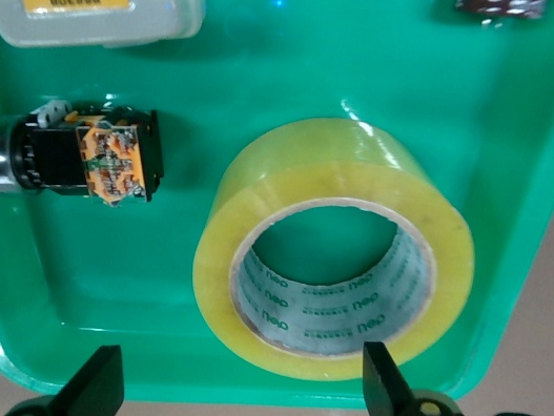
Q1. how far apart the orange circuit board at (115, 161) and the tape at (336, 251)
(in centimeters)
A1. 12 cm

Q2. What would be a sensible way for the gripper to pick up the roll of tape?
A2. Pinch the wall of the roll with one finger in the hole and the other on the outside, then lift it straight up.

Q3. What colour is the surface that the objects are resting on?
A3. Green

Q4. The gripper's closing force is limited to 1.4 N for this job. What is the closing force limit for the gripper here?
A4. The closing force is limited to 1.4 N.

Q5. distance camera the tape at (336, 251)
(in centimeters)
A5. 21 cm

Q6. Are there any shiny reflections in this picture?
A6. Yes, there are small bright glints on the glossy surfaces, such as the top of the tape roll.

